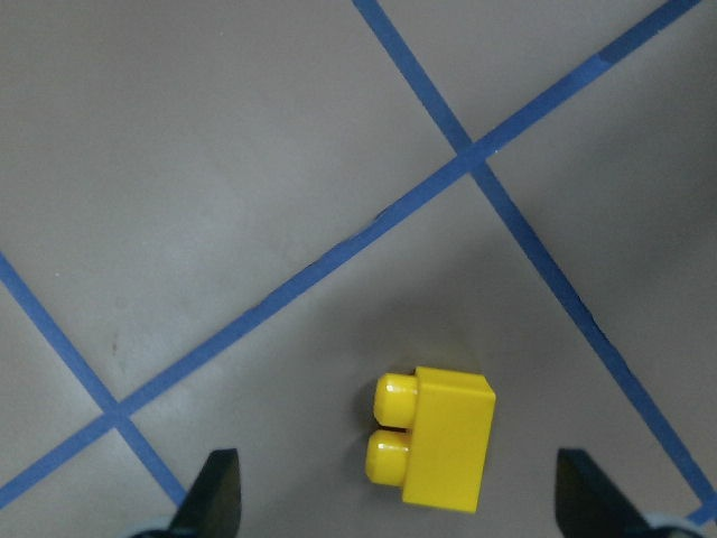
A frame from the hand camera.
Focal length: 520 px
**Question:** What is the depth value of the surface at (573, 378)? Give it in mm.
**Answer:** 278 mm

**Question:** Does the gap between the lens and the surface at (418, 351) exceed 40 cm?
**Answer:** no

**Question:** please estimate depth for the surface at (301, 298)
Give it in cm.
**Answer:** 27.6 cm

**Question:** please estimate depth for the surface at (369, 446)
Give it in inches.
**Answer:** 10.4 in

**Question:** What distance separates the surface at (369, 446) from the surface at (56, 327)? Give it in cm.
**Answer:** 18.0 cm

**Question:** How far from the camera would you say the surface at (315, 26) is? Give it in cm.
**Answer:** 26.2 cm

